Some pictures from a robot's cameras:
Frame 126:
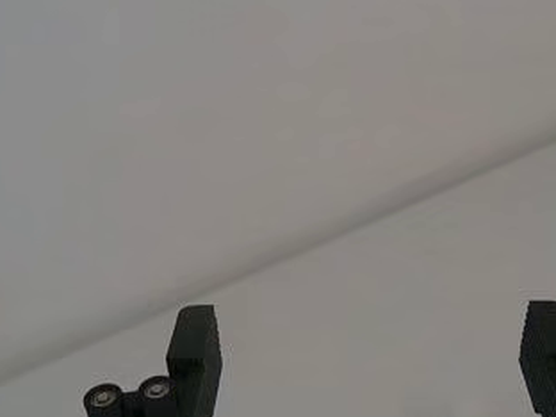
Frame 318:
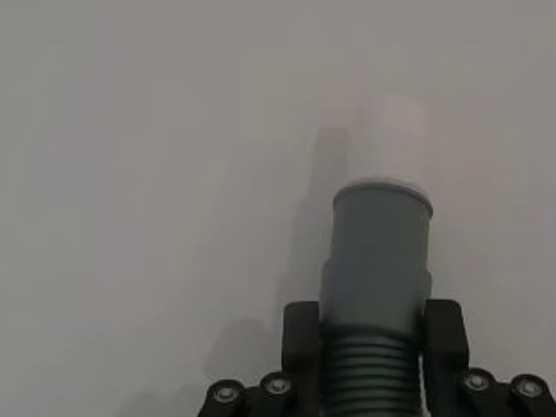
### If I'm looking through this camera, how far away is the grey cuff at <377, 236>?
Approximately 16.4 centimetres.

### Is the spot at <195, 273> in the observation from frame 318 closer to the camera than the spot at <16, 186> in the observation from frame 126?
Yep.

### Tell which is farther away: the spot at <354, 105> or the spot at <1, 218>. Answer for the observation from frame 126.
The spot at <354, 105>.

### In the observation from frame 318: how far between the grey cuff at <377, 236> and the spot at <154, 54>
Approximately 9.2 centimetres.

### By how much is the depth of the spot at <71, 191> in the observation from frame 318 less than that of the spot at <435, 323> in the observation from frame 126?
15.6 centimetres.

